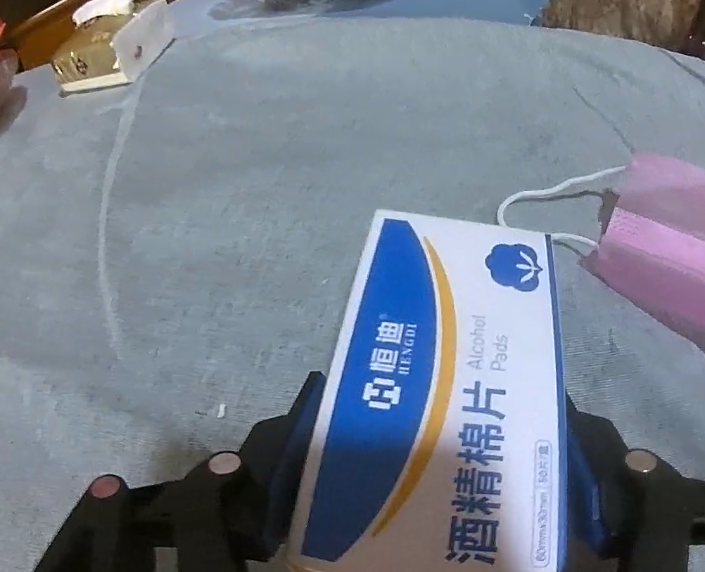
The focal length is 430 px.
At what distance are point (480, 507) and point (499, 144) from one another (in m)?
0.18

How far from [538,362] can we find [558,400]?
1.1 centimetres

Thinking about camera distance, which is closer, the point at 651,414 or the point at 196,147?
the point at 651,414

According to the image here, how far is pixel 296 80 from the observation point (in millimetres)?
267

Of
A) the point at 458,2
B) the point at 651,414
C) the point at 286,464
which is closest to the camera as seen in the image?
the point at 286,464

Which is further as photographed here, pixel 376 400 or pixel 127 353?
pixel 127 353

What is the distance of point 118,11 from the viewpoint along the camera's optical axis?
11.78 inches

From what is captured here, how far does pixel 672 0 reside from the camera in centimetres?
111.4

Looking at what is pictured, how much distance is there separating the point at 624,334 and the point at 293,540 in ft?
0.40

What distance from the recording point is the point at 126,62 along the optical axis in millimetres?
317

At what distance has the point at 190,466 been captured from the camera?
4.72 inches

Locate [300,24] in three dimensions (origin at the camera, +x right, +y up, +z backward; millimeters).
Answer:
(-53, 218, -315)

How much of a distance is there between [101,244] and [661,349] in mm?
243

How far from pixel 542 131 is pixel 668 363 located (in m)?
0.14

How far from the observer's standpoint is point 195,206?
0.636 feet

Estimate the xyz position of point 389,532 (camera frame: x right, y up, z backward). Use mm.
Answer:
(5, -47, -72)

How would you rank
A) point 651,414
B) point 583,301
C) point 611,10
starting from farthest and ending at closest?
point 611,10, point 583,301, point 651,414

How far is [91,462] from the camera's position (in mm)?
121

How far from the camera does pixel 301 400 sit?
0.10m

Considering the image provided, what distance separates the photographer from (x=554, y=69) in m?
0.24

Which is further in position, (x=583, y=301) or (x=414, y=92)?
(x=414, y=92)

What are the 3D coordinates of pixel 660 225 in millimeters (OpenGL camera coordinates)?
(123, 24, -141)

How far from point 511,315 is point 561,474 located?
0.04 meters
